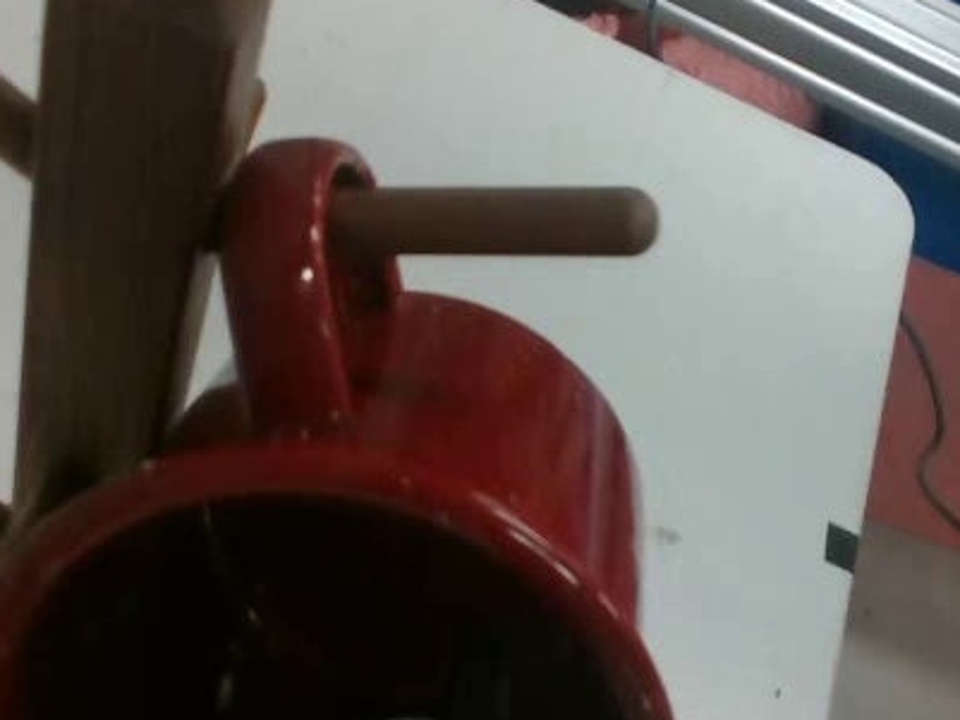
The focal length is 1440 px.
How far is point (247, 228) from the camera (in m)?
0.198
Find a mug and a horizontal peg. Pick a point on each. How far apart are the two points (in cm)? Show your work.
Mug: at (286, 283), depth ≈ 19.5 cm
Horizontal peg: at (503, 223), depth ≈ 19.3 cm
Gap in the image plane ≈ 3.0 cm
Depth gap = 19.5 − 19.3 = 0.2 cm
Distance = √(gap in the image plane² + depth gap²) = √(3.0² + 0.2²) = 3.0 cm
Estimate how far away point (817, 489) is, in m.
0.578
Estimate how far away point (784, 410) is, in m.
0.593
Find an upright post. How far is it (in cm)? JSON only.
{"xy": [130, 151], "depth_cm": 18.8}
